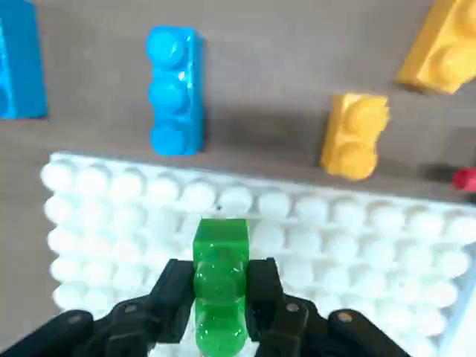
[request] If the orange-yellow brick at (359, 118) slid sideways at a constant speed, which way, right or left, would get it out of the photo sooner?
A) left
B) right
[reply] B
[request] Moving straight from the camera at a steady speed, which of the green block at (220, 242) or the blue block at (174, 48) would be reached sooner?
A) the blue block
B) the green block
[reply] B
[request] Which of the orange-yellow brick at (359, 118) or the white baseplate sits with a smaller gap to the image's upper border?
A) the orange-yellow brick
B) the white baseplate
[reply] A
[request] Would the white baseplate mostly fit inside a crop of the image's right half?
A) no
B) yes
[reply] B
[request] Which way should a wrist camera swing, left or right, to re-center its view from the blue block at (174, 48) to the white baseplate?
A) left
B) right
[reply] B
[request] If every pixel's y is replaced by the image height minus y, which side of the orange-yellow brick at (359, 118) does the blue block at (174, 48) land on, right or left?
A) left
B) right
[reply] A
